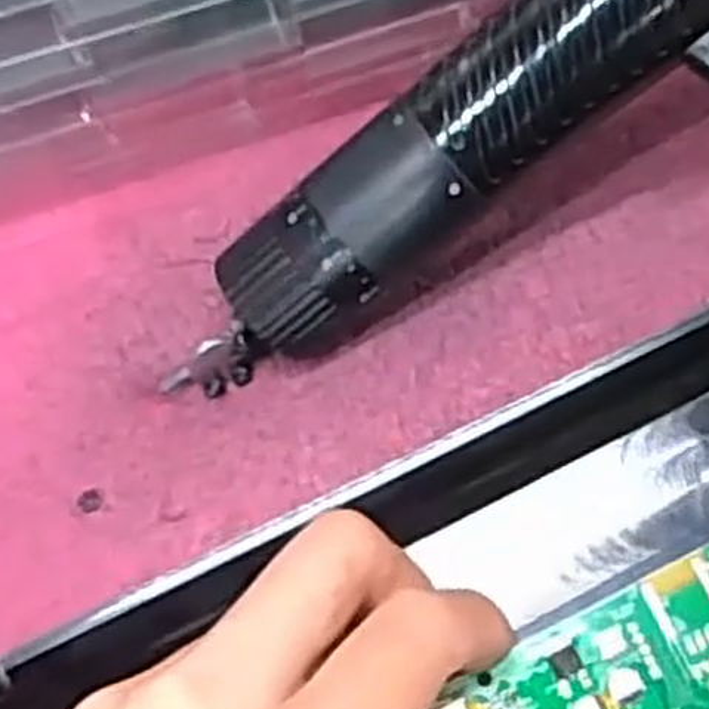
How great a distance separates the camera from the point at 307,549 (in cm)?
21.5

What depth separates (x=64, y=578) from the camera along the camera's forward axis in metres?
0.27

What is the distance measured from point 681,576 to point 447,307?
89 mm

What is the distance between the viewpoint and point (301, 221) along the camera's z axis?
0.862 feet

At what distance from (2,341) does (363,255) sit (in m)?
0.10

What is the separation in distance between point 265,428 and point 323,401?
0.050 feet

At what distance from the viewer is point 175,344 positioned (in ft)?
0.96

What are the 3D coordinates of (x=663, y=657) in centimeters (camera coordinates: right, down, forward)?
(6.7, 6.5, 24.3)

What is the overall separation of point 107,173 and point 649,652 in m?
0.18

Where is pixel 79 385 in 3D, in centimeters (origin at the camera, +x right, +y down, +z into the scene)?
(-6.6, 0.7, 29.1)

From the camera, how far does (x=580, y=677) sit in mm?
242

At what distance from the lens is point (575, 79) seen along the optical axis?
9.53 inches

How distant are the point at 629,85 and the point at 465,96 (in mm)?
37

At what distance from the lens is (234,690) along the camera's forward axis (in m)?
0.19

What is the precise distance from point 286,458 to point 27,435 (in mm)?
62

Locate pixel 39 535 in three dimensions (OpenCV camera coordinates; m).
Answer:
(-0.071, 0.040, 0.278)

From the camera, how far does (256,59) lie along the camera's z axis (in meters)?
0.29

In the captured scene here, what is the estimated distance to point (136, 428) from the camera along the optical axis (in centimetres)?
28.7
